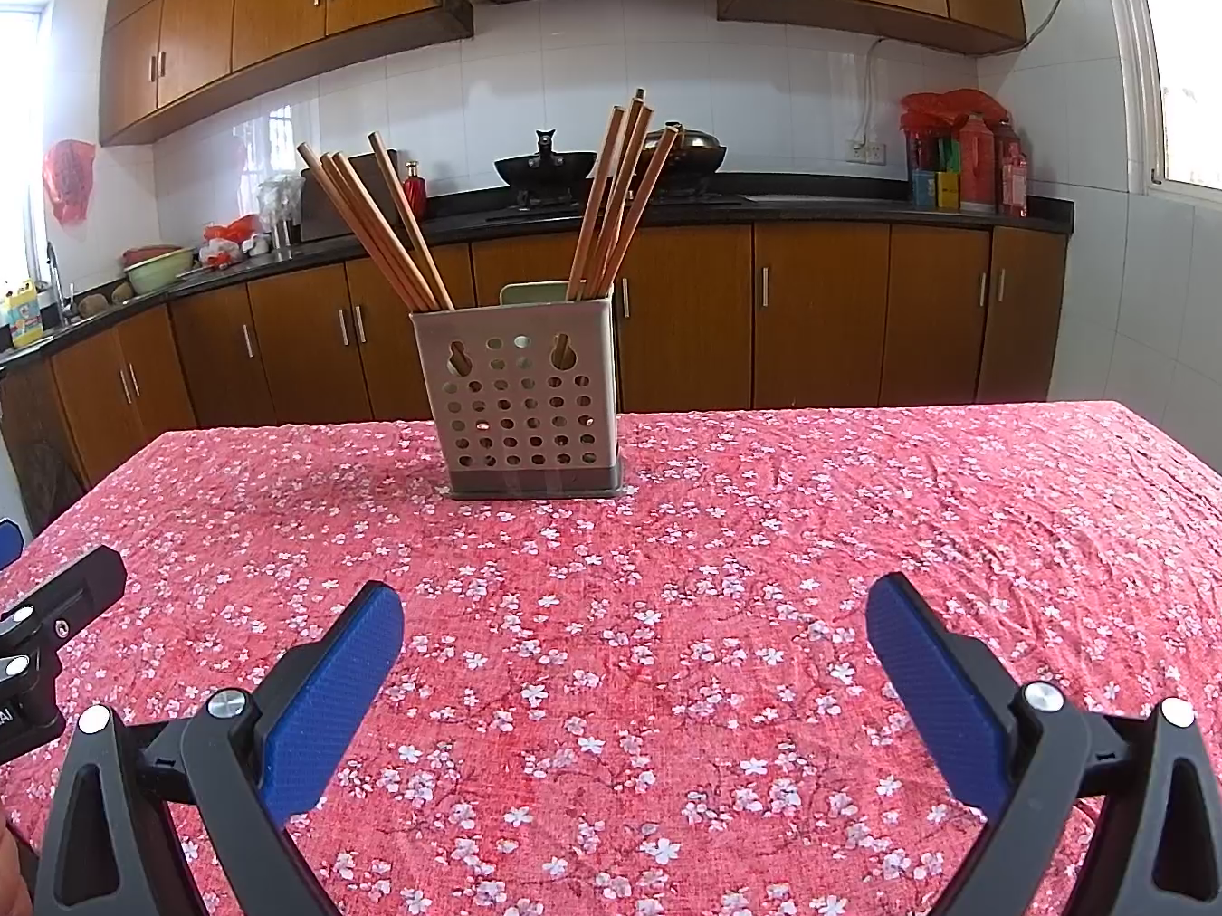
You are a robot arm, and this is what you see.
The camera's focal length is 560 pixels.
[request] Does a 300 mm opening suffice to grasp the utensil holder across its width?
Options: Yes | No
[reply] Yes
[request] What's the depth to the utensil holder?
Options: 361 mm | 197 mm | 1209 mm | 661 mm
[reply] 361 mm
